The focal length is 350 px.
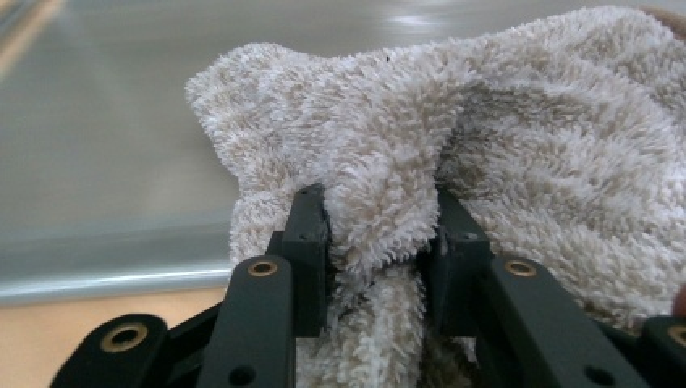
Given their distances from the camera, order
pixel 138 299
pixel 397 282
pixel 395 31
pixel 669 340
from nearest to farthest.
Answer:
pixel 669 340, pixel 397 282, pixel 138 299, pixel 395 31

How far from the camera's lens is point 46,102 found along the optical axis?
0.657ft

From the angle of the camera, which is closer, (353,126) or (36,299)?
(353,126)

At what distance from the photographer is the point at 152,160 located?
0.165 metres

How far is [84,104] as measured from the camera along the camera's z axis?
197mm

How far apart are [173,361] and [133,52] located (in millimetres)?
228

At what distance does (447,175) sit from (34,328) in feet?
0.488

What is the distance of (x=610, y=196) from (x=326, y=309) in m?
0.083

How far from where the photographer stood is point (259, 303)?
0.060 metres

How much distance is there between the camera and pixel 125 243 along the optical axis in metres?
0.140

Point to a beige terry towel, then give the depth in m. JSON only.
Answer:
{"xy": [525, 146], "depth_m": 0.102}

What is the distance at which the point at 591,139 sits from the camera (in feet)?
0.334

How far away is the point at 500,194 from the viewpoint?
0.325ft

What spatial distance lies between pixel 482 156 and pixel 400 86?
33 mm

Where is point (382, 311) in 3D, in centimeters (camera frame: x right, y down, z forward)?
(0.9, 2.6, 7.7)

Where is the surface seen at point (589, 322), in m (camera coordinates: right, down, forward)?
(0.040, 0.021, 0.056)

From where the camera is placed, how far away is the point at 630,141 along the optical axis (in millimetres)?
101

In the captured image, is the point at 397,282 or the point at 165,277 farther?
the point at 165,277
